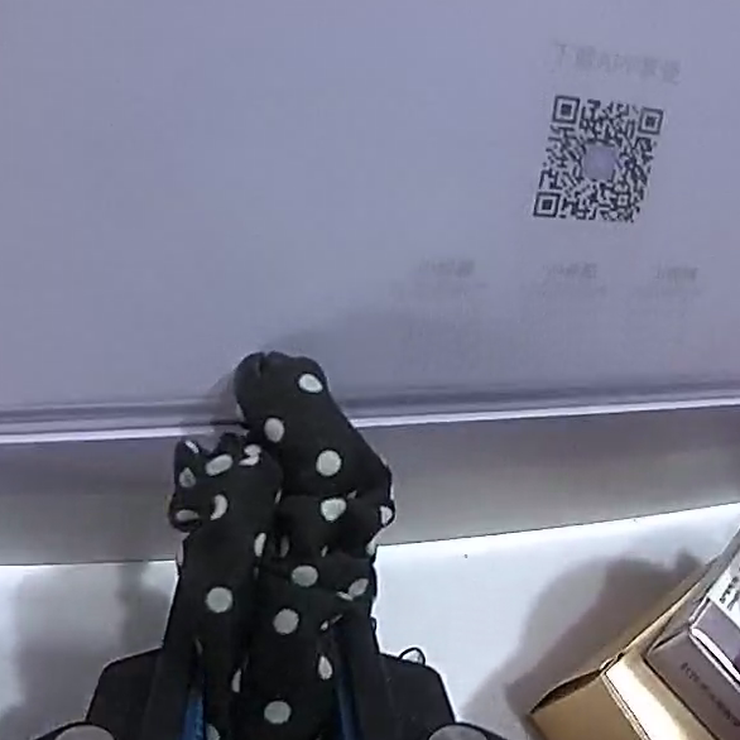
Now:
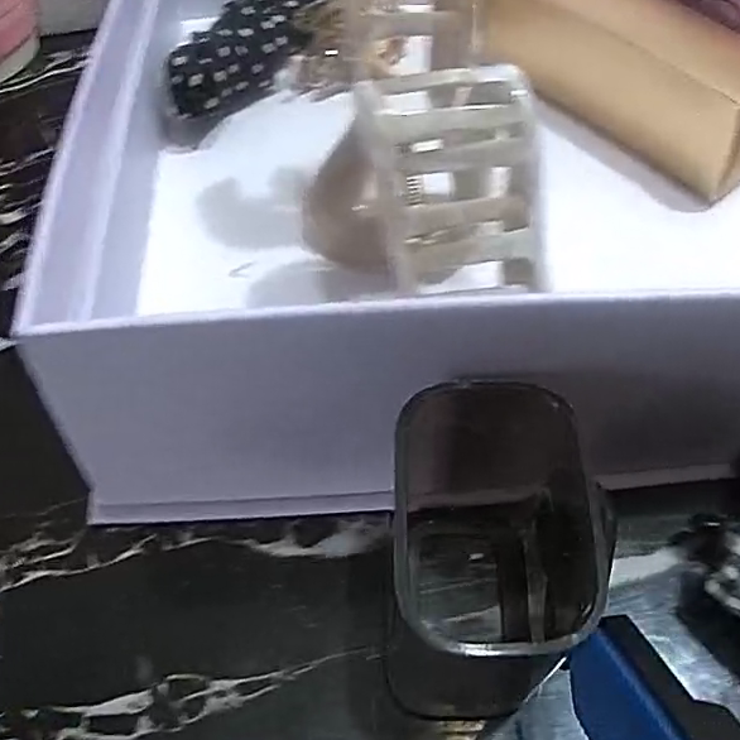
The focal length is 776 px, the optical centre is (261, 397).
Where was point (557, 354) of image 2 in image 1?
out of view
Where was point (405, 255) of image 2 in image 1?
out of view
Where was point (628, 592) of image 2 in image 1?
out of view
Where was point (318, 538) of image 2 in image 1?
out of view
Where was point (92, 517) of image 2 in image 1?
out of view
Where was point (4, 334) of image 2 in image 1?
out of view
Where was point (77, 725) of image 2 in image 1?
out of view
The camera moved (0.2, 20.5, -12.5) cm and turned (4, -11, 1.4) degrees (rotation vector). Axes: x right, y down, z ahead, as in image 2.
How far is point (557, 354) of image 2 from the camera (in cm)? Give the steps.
Same point in image 1: out of view, so can't triangulate
Estimated depth ~ 12.1 cm
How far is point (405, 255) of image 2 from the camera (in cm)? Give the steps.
Same point in image 1: out of view, so can't triangulate
Estimated depth ~ 15.2 cm
